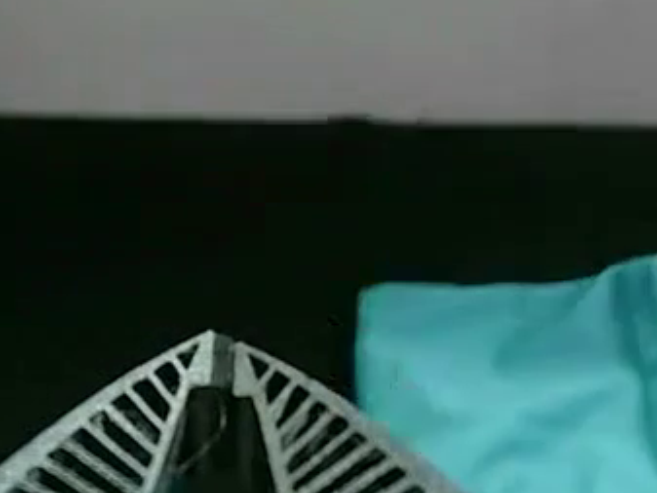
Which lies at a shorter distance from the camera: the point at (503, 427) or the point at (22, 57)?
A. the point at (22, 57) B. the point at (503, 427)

B.

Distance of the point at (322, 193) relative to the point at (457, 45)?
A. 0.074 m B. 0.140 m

B.

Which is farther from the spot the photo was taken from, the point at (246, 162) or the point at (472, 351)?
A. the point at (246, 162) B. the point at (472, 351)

A.

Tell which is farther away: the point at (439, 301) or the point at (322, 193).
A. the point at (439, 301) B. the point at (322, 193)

B.

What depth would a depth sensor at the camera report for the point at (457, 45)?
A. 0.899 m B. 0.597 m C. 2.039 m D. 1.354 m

B.

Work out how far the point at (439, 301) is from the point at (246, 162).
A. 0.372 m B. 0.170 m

B.

